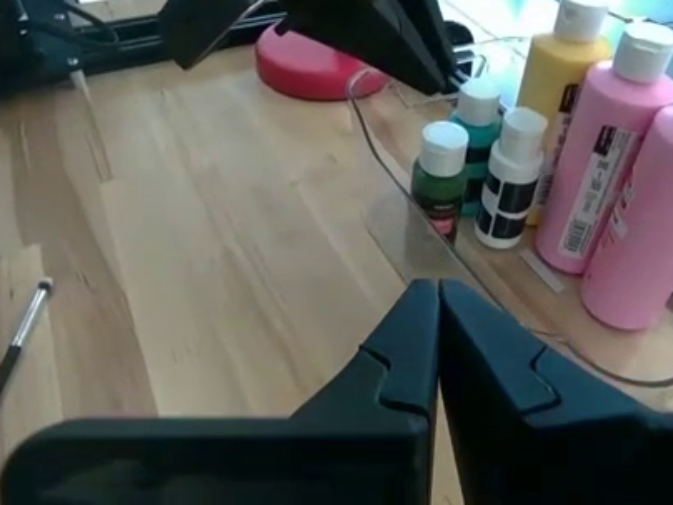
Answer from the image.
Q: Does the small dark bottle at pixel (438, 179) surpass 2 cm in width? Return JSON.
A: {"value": true}
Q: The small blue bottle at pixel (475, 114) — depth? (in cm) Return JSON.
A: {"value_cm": 35}
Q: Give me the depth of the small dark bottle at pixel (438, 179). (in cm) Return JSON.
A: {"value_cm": 32}
